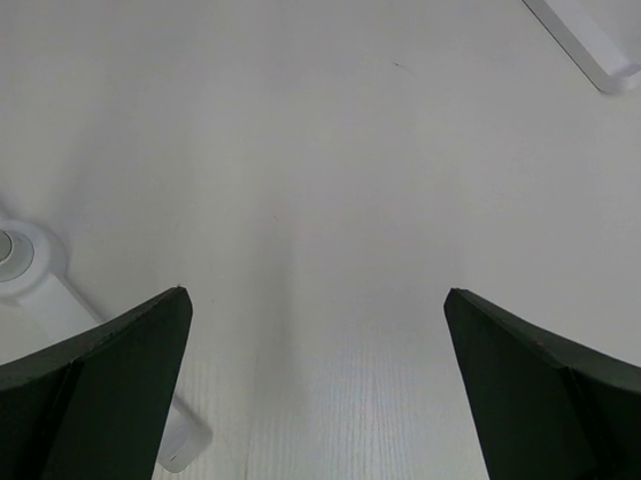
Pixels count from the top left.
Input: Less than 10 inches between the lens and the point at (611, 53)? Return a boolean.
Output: False
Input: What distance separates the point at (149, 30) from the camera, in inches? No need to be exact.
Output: 16 inches
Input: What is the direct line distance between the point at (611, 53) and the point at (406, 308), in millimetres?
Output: 327 millimetres
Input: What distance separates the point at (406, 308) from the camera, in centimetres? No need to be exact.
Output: 35 centimetres
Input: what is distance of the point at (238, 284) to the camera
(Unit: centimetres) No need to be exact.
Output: 34 centimetres
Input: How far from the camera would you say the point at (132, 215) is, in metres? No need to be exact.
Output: 0.35 metres
